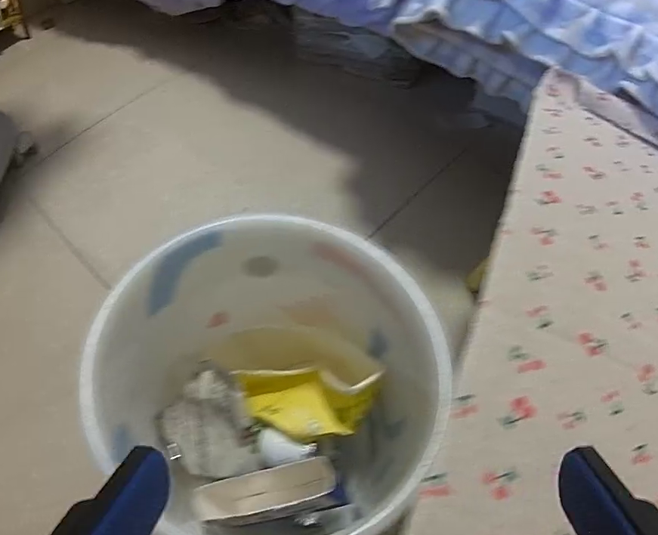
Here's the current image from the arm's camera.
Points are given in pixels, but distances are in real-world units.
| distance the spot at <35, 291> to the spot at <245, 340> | 17.5 in |
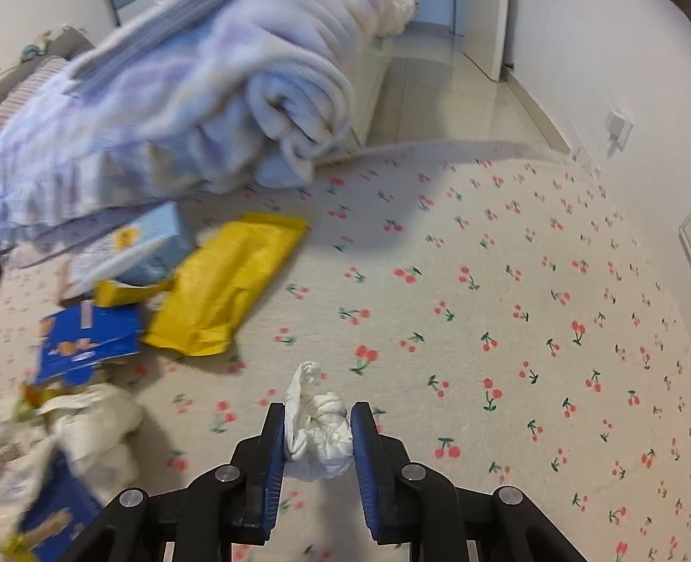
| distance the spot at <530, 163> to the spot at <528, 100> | 52.1 in |
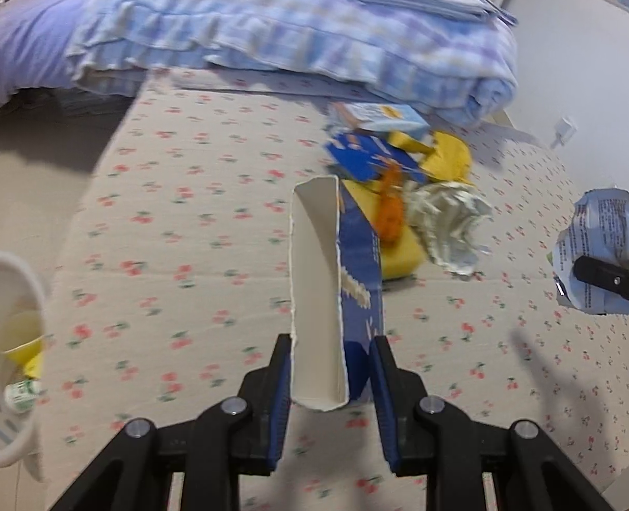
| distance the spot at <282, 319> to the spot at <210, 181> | 5.5 in |
